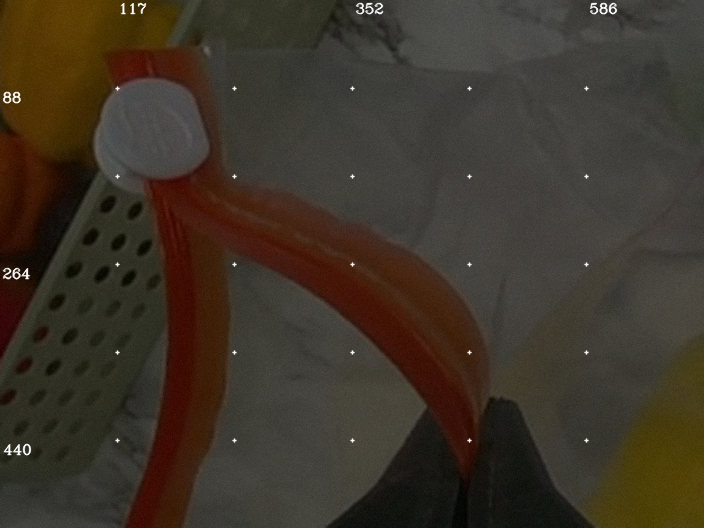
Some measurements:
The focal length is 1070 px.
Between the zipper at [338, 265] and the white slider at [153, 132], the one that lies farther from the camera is the white slider.
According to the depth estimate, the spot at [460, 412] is 12.4 centimeters from the camera.
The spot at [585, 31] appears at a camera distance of 41.6 centimeters.
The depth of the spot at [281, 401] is 46.7 centimeters.
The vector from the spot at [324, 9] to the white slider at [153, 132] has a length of 33.6 centimeters.
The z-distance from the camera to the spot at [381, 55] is 46.5 centimeters.
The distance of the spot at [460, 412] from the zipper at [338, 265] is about 2.3 centimeters.
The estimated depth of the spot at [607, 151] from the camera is 39.6 centimeters.
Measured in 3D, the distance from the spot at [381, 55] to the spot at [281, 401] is 15.4 centimeters.
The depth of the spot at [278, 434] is 46.5 centimeters.
